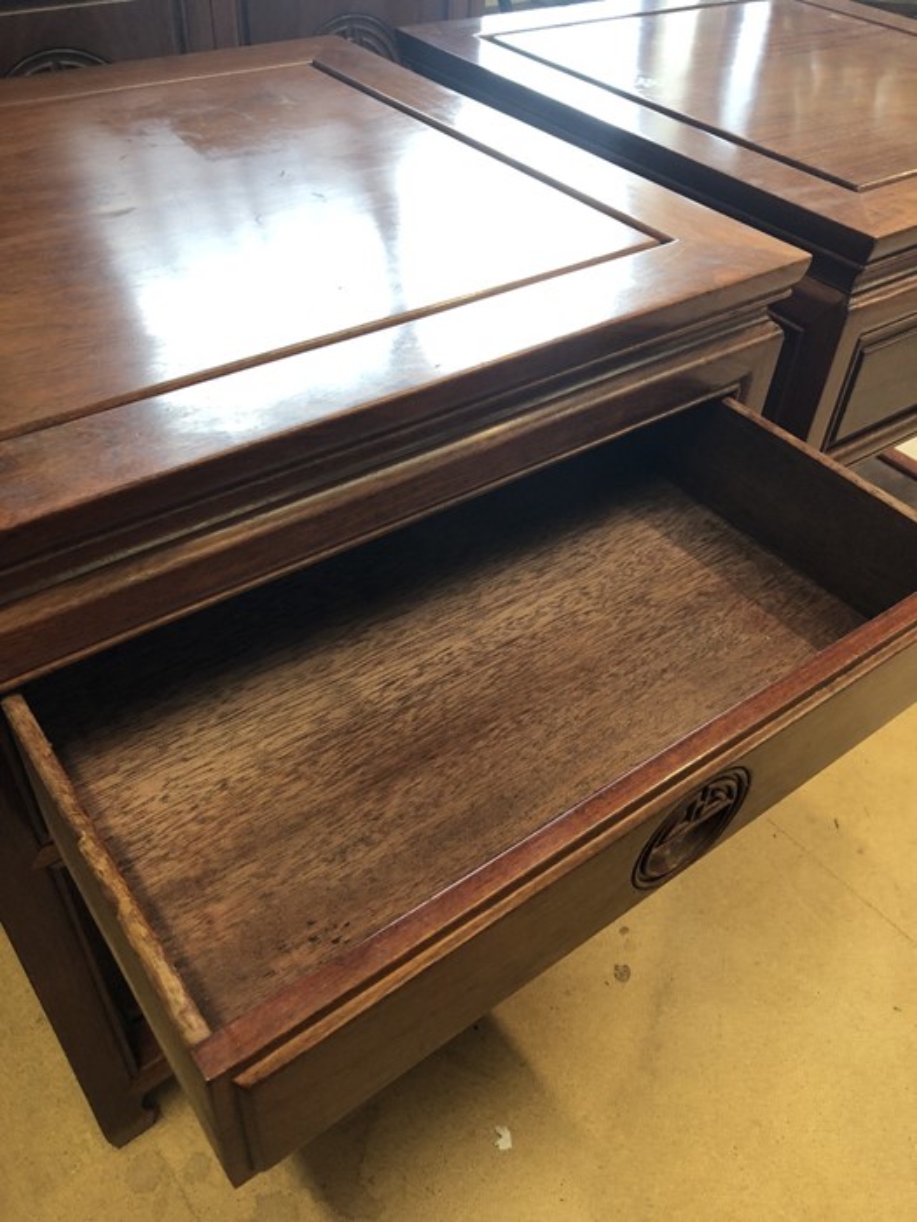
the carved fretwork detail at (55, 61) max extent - 6.3 centimetres
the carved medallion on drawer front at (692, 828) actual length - 7.8 centimetres
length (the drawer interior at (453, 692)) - 45.3 centimetres
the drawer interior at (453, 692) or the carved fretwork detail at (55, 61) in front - the drawer interior
